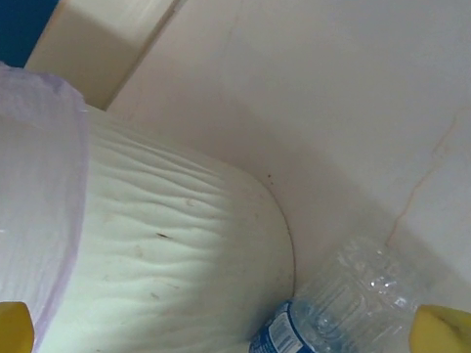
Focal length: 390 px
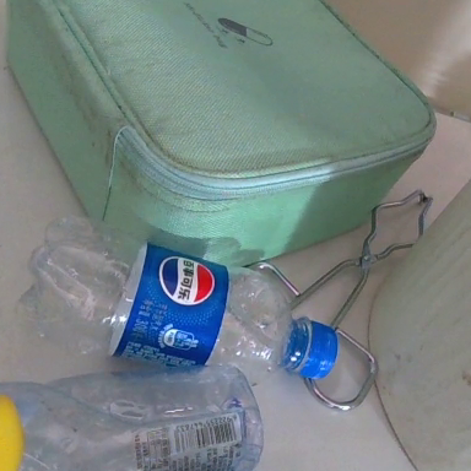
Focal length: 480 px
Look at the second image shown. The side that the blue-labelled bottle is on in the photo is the left.
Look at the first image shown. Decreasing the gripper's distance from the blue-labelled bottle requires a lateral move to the right.
